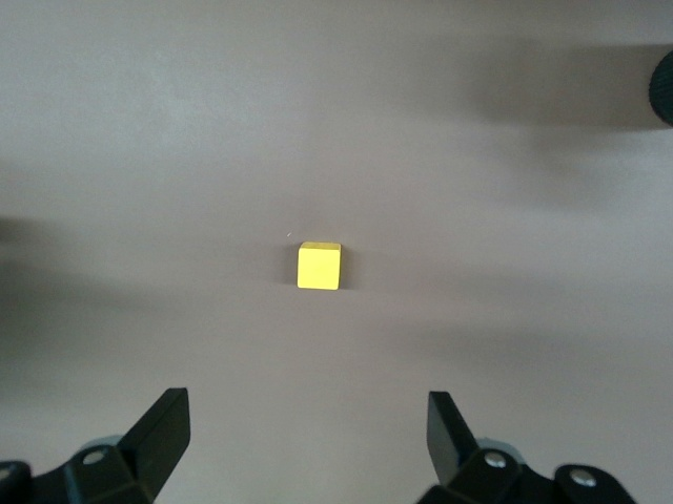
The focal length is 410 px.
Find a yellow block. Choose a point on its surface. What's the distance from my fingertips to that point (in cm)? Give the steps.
Where the fingertips would meet: at (312, 401), depth ~ 16.4 cm
Yellow block: at (319, 267), depth ~ 48.7 cm
Forward = object depth - fingertip depth = 48.7 - 16.4 = 32.3 cm
Right of the fingertips ~ -1.3 cm
Down from the fingertips ~ -4.4 cm
Total distance = sqrt(forward**2 + right**2 + down**2) = sqrt(32.3**2 + (-1.3)**2 + (-4.4)**2) = 32.6 cm
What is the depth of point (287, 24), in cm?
48.1
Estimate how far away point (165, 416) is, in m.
0.129
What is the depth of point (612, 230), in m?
0.516
